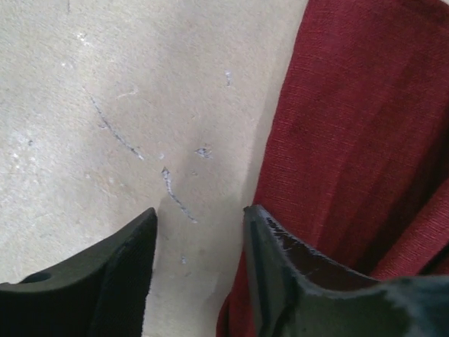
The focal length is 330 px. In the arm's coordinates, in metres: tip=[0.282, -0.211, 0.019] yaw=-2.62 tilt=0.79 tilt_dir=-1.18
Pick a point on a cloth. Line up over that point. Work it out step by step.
Cloth: pixel (399, 180)
Spot straight below the gripper: (204, 208)
Offset right in the picture ≈ 0.093 m
Offset up in the picture ≈ 0.013 m
Picture right, in the arm's axes = (cos(yaw), sin(yaw)) = (cos(-2.62), sin(-2.62)) = (-0.867, -0.498)
Picture up, in the arm's axes = (-sin(yaw), cos(yaw)) = (0.498, -0.867)
Move = offset right × picture right + offset up × picture up = 0.093 × (-0.867, -0.498) + 0.013 × (0.498, -0.867) = (-0.074, -0.058) m
Goal = tip + move = (0.282, -0.211) + (-0.074, -0.058) = (0.208, -0.269) m
Length of the move = √((-0.074)² + (-0.058)²) = 0.094 m
Lined up before the move (within 0.02 m)? 0.094 ≥ 0.02, so no
